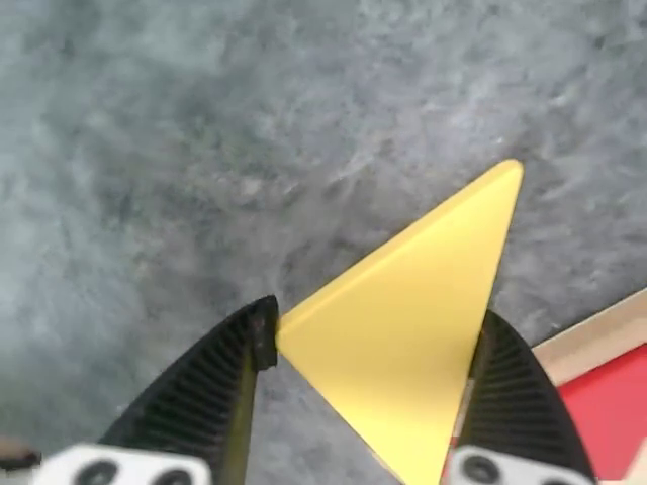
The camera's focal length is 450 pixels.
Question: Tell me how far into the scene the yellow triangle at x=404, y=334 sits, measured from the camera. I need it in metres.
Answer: It's 0.124m away.

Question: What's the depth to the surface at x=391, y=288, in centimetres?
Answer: Depth: 11.9cm.

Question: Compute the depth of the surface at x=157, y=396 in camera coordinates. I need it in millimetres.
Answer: It's roughly 87mm from the lens.

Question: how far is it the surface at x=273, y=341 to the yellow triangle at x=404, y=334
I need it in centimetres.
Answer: It's about 3.6cm.

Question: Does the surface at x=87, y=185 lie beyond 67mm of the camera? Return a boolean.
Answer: true

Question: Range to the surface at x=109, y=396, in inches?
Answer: Maybe 6.2in.

